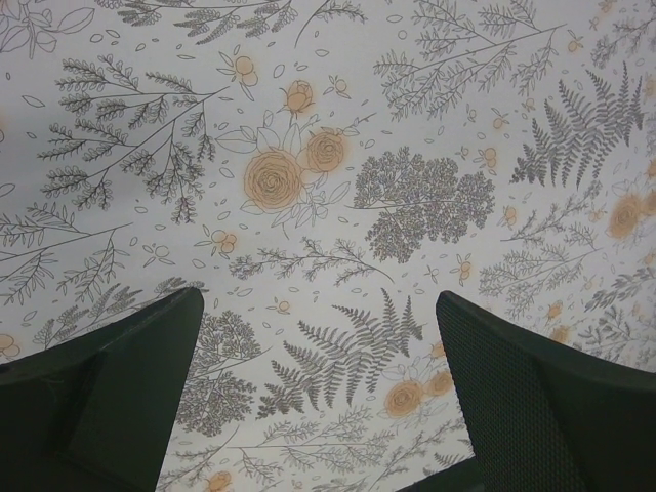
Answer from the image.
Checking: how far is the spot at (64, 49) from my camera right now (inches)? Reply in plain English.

The spot at (64, 49) appears at a camera distance of 8 inches.

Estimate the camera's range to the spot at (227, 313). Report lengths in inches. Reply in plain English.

The depth of the spot at (227, 313) is 11 inches.

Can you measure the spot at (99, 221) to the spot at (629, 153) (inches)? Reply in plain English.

Measured in 3D, the distance from the spot at (99, 221) to the spot at (629, 153) is 18 inches.

